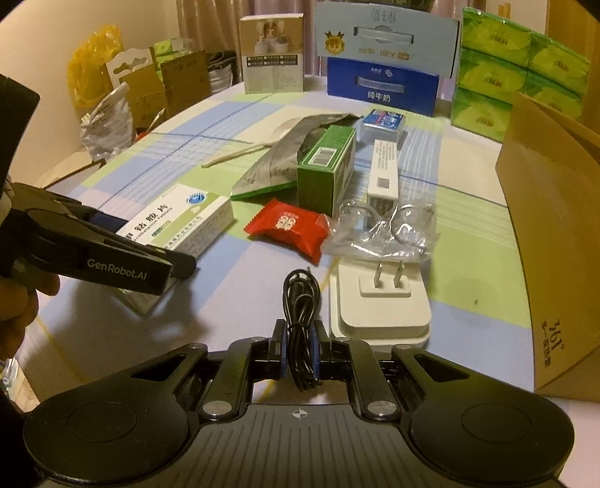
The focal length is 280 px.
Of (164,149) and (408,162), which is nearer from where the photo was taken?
(408,162)

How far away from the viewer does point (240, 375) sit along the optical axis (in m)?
0.070

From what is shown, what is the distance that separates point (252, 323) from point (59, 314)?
0.181m

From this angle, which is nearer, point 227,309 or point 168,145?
point 227,309

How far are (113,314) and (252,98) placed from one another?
0.507 m

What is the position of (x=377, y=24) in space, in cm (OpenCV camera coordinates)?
(14.3, -42.7, 36.1)

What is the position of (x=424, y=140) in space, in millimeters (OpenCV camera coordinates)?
(192, -183, 373)

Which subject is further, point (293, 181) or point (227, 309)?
point (293, 181)

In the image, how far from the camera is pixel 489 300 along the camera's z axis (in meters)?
0.185

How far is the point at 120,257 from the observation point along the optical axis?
0.113 meters

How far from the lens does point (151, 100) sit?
0.944 m

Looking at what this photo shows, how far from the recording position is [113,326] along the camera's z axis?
0.174 m

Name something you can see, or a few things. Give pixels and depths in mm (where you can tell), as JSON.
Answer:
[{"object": "blue milk carton", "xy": [383, 86], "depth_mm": 450}, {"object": "open cardboard box", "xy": [551, 225]}, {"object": "coiled black cable", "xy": [302, 300]}, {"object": "white plug adapter", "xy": [378, 300], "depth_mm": 156}, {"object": "green box", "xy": [326, 168], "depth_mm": 207}, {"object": "white product box", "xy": [272, 52], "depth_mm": 464}]

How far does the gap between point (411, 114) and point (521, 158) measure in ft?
0.912

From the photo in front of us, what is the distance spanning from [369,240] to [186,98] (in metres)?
1.298

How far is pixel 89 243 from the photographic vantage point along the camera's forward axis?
3.92 inches

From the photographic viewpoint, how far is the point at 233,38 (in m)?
1.255

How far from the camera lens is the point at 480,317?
176 millimetres
